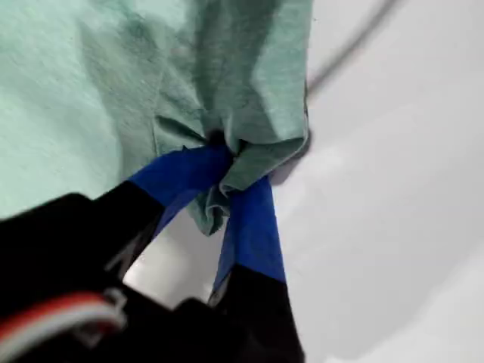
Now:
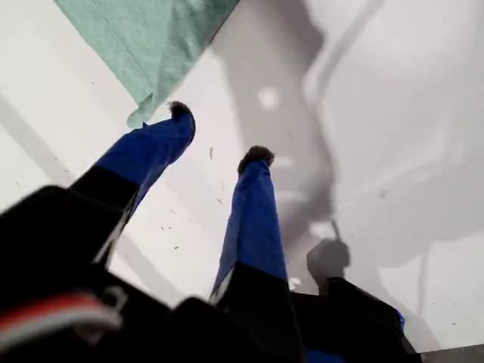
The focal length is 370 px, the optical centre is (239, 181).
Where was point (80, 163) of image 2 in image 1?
out of view
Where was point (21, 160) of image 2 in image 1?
out of view
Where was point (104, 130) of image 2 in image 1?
out of view
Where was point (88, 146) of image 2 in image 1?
out of view
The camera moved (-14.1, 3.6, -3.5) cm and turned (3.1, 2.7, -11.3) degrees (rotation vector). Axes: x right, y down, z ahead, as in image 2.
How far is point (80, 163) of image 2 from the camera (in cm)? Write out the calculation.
In image 1: out of view, so can't triangulate
Depth by eye: about 34.6 cm
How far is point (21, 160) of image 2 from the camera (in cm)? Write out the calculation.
In image 1: out of view, so can't triangulate
Depth by eye: about 36.7 cm
